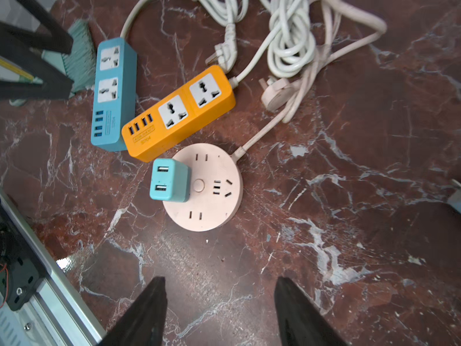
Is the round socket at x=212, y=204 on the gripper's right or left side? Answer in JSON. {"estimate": "left"}
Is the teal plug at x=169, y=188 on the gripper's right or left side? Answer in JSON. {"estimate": "left"}
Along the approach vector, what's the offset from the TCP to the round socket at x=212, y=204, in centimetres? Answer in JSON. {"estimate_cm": 12.7}
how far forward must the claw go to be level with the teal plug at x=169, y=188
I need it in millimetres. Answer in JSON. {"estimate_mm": 105}
